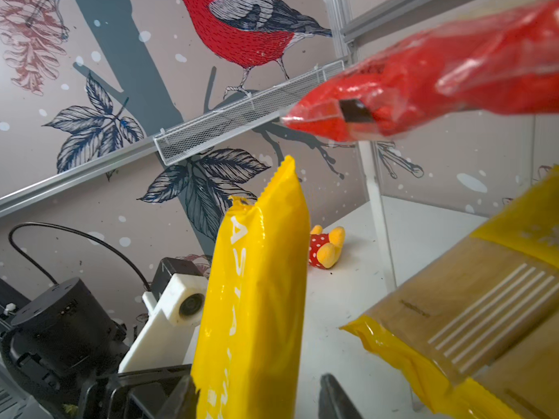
What's nearer the fingertips, the red pack at (558, 55) or the yellow pack at (247, 357)? -> The yellow pack.
